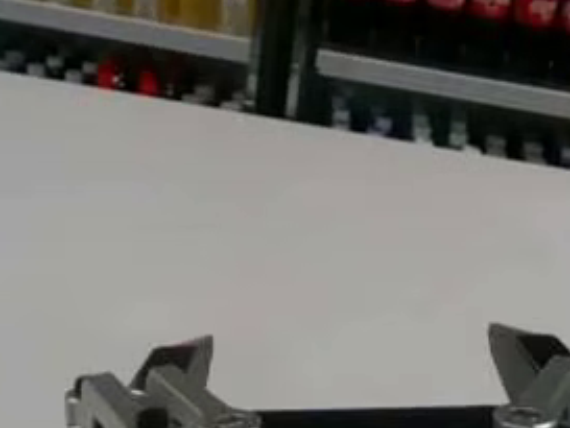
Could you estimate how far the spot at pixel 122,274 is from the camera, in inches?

About 16.3 in.

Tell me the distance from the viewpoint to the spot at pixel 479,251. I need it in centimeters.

About 48.2 cm.

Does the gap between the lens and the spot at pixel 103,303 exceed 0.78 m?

No.

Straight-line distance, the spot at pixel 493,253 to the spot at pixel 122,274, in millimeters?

About 252 mm.

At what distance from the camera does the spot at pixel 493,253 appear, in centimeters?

About 48.2 cm.

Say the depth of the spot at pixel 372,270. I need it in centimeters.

About 44.6 cm.

